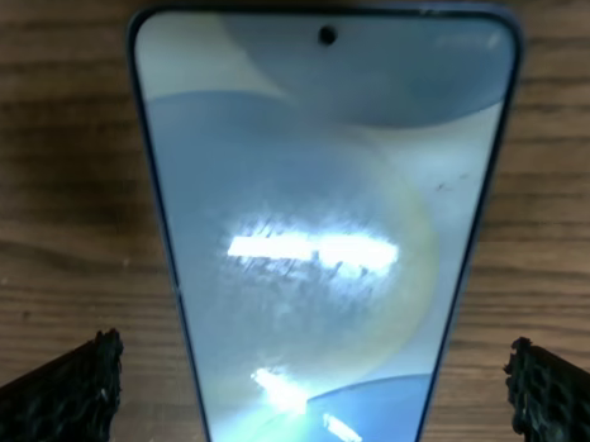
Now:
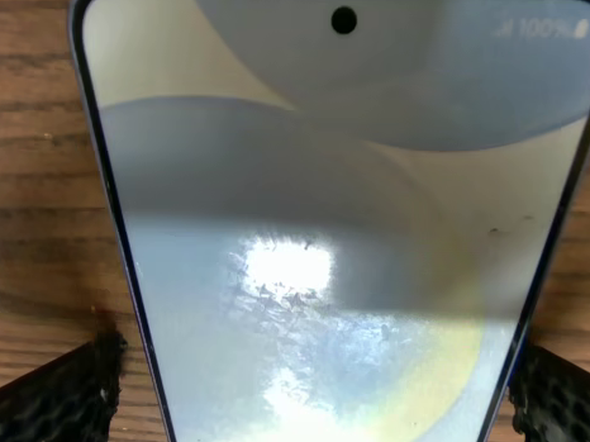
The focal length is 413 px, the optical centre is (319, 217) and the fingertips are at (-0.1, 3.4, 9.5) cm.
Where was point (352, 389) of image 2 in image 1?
[338, 321]
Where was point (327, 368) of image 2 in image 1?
[318, 308]
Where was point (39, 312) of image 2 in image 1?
[83, 267]
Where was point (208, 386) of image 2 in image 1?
[228, 337]
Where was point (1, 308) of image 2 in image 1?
[50, 265]
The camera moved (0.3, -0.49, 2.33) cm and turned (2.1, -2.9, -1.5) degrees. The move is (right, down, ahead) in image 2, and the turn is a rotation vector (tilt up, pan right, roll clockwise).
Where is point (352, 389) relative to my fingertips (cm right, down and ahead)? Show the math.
Match in image 1: (338, 321)
Lens distortion: small
With the camera's turn undone = (338, 321) rotated by (-2.1, 2.9, 1.5) degrees = (356, 338)
Disparity in y = 338 - 389 = -51 px
Pixels from centre = 338 - 217 = 121 px
Depth = (focal length * move down - pixels from centre * move ahead) / disparity = (413 * (-0.49) - 121 * 2.33) / (-51) = (-202.37 - 281.93) / (-51) = -484.3 / (-51) = 9.5 cm
Right of the camera = (x - centre x) * depth / focal length = (352 - 319) * 9.5 / 413 = 0.8 cm
Down from the camera = (y - centre y) * depth / focal length = (389 - 217) * 9.5 / 413 = 4.0 cm
From the fingertips = (right, down, depth) - fingertips = (0.8, 4.0, 9.5) - (-0.1, 3.4, 9.5) = (0.9, 0.6, 0.0) cm
Between the fingers? yes
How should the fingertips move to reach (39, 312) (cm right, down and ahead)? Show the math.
Match in image 1: (83, 267)
Lens distortion: small
With the camera's turn undone = (83, 267) rotated by (-2.1, 2.9, 1.5) degrees = (108, 275)
Disparity in x = 108 - 39 = 69 px
Pixels from centre = 108 - 319 = -211 px
Depth = (focal length * move right - pixels from centre * move ahead) / disparity = (413 * 0.3 - (-211) * 2.33) / 69 = (123.9 - (-491.63)) / 69 = 615.53 / 69 = 8.9 cm
Right of the camera = (x - centre x) * depth / focal length = (39 - 319) * 8.9 / 413 = -6.0 cm
Down from the camera = (y - centre y) * depth / focal length = (312 - 217) * 8.9 / 413 = 2.0 cm
From the fingertips = (right, down, depth) - fingertips = (-6.0, 2.0, 8.9) - (-0.1, 3.4, 9.5) = (-5.9, -1.4, -0.6) cm
Between the fingers? no
